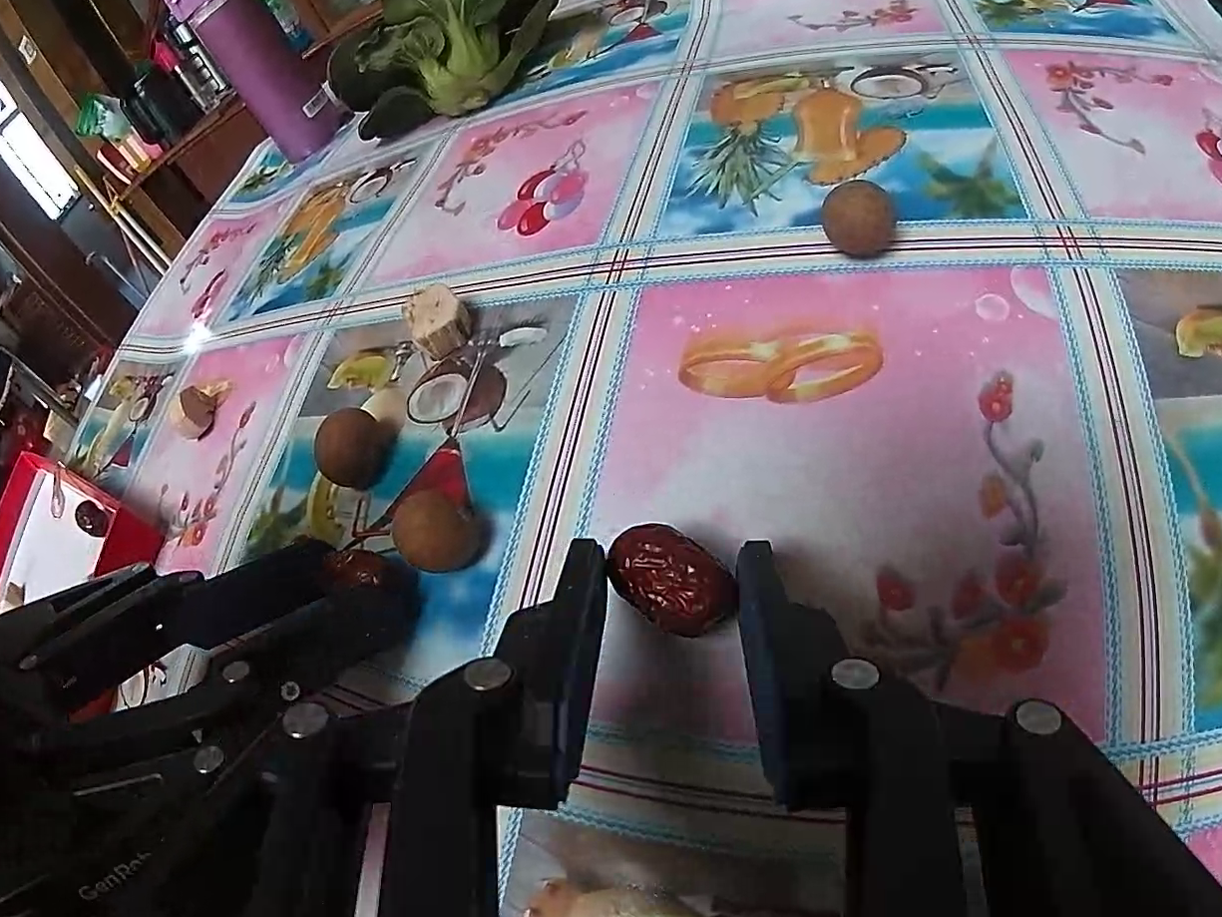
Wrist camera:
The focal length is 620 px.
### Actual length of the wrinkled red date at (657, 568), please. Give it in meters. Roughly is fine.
It's about 0.03 meters long.

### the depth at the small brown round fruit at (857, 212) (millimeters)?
It's about 157 millimeters away.

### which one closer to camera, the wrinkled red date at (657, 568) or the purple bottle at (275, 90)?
The wrinkled red date.

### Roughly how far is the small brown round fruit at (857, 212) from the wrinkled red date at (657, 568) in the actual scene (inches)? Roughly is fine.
Around 4 inches, point to point.

